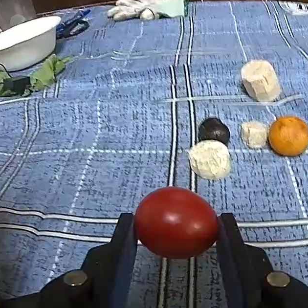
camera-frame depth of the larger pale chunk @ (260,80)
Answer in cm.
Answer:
26.2 cm
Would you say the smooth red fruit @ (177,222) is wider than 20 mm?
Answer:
Yes
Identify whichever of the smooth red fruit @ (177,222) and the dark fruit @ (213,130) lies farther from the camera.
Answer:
The dark fruit
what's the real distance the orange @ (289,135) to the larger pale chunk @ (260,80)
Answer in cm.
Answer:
7.8 cm
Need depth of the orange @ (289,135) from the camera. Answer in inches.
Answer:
8.1 in
